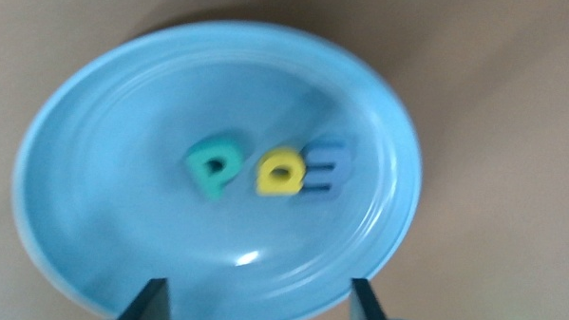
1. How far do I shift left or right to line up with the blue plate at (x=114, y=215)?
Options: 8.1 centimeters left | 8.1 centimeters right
8.1 centimeters left
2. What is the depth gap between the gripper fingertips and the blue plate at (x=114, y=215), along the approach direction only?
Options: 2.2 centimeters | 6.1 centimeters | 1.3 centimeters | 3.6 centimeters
3.6 centimeters
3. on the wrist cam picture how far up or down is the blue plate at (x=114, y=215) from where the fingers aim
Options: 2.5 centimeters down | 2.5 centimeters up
2.5 centimeters up
